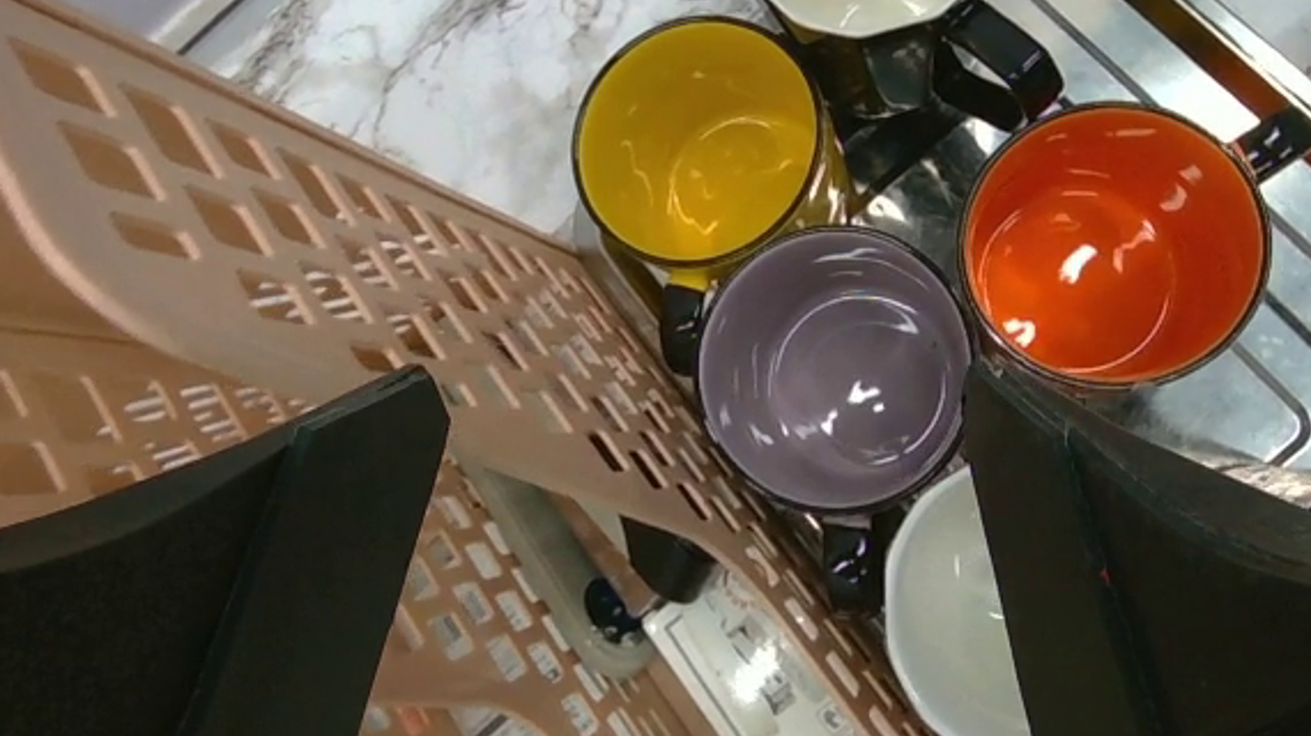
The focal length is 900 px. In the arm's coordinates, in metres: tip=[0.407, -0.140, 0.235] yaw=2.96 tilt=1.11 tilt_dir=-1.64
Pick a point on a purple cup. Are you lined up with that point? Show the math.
Purple cup: pixel (836, 341)
Spot straight below the gripper: (841, 436)
Gap right in the image ≈ -0.002 m
Gap up in the image ≈ 0.036 m
Image right, in the arm's axes = (cos(yaw), sin(yaw)) = (cos(2.96), sin(2.96)) = (-0.984, 0.181)
Image up, in the arm's axes = (-sin(yaw), cos(yaw)) = (-0.181, -0.984)
Move = gap right · image right + gap up · image up = -0.002 · (-0.984, 0.181) + 0.036 · (-0.181, -0.984) = (-0.005, -0.036) m
New position = tip + move = (0.407, -0.140) + (-0.005, -0.036) = (0.402, -0.176) m
Distance to move = √((-0.005)² + (-0.036)²) = 0.036 m
Lined up (within 0.02 m)? 0.036 ≥ 0.02, so no
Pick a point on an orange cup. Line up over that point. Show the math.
Orange cup: pixel (1116, 238)
Spot straight below the gripper: (841, 436)
Gap right in the image ≈ 0.106 m
Gap up in the image ≈ 0.072 m
Image right, in the arm's axes = (cos(yaw), sin(yaw)) = (cos(2.96), sin(2.96)) = (-0.984, 0.181)
Image up, in the arm's axes = (-sin(yaw), cos(yaw)) = (-0.181, -0.984)
Move = gap right · image right + gap up · image up = 0.106 · (-0.984, 0.181) + 0.072 · (-0.181, -0.984) = (-0.117, -0.052) m
New position = tip + move = (0.407, -0.140) + (-0.117, -0.052) = (0.290, -0.192) m
Distance to move = √((-0.117)² + (-0.052)²) = 0.128 m
Lined up before the move (within 0.02 m)? 0.128 ≥ 0.02, so no
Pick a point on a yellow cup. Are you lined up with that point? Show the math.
Yellow cup: pixel (707, 155)
Spot straight below the gripper: (841, 436)
Gap right in the image ≈ -0.054 m
Gap up in the image ≈ 0.117 m
Image right, in the arm's axes = (cos(yaw), sin(yaw)) = (cos(2.96), sin(2.96)) = (-0.984, 0.181)
Image up, in the arm's axes = (-sin(yaw), cos(yaw)) = (-0.181, -0.984)
Move = gap right · image right + gap up · image up = -0.054 · (-0.984, 0.181) + 0.117 · (-0.181, -0.984) = (0.032, -0.125) m
New position = tip + move = (0.407, -0.140) + (0.032, -0.125) = (0.439, -0.265) m
Distance to move = √(0.032² + (-0.125)²) = 0.129 m
Lined up (within 0.02 m)? 0.129 ≥ 0.02, so no
